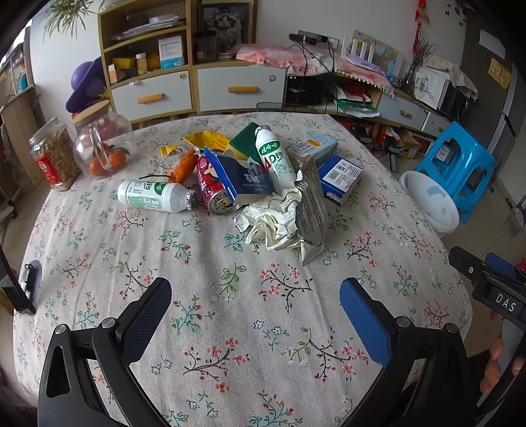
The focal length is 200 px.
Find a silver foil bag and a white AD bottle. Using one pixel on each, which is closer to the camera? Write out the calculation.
Silver foil bag: at (310, 210), depth: about 19.1 cm
White AD bottle: at (274, 160), depth: about 26.2 cm
Compare the depths: 19.1 < 26.2
Closer: silver foil bag
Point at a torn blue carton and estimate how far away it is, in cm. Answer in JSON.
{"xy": [245, 177], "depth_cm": 21.8}
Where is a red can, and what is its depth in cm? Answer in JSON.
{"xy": [215, 190], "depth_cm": 22.8}
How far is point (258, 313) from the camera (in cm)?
18.2
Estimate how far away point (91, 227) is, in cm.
22.6
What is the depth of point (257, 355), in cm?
15.5
